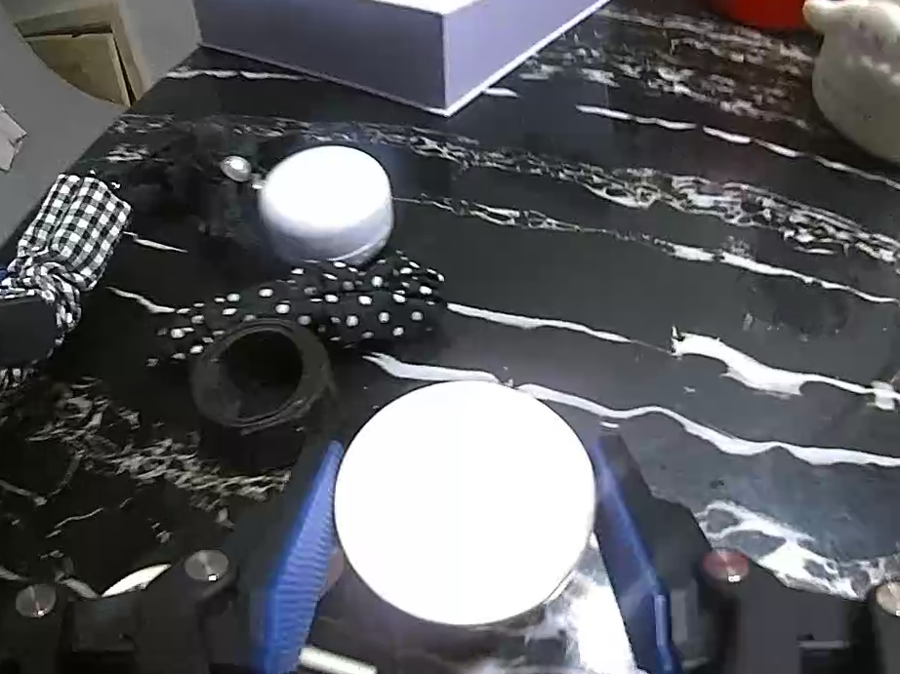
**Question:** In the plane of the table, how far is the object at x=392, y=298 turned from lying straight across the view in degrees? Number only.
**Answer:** 11

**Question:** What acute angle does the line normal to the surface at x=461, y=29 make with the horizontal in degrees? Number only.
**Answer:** 1

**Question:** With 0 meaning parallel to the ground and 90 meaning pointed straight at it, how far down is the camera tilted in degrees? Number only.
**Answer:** 53

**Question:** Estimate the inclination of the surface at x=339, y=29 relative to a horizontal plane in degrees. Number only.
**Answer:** 89

